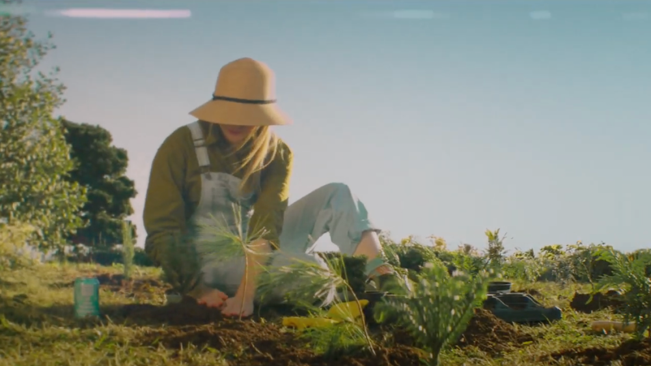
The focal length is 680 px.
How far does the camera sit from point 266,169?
5.01 m

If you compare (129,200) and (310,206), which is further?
(129,200)

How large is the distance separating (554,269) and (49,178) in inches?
224

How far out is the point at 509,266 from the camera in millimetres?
4328

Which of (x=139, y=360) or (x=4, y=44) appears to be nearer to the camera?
(x=139, y=360)

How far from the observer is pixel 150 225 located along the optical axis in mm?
4629

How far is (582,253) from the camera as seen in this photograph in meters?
7.04

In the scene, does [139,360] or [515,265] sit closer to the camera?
[139,360]

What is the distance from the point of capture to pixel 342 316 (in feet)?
10.2

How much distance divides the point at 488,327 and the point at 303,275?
4.33 ft

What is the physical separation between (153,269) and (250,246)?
3.99 metres

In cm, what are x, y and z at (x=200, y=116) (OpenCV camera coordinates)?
(-82, -44, 449)

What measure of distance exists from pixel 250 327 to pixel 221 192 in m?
1.44

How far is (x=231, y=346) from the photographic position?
329cm

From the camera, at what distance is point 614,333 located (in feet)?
12.8

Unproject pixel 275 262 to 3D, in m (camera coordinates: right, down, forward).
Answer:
(-0.36, 0.57, 4.86)

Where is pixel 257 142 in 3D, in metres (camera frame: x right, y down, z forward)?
(-0.47, -0.28, 4.74)

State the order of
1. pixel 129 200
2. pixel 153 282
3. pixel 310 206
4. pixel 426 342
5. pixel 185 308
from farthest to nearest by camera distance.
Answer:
pixel 129 200
pixel 153 282
pixel 310 206
pixel 185 308
pixel 426 342

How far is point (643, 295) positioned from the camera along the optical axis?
10.9ft

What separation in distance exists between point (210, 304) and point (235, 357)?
1229 millimetres

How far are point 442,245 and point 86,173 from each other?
467cm

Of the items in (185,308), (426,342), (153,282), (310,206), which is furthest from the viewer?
(153,282)

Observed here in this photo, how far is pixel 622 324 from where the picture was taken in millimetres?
3748
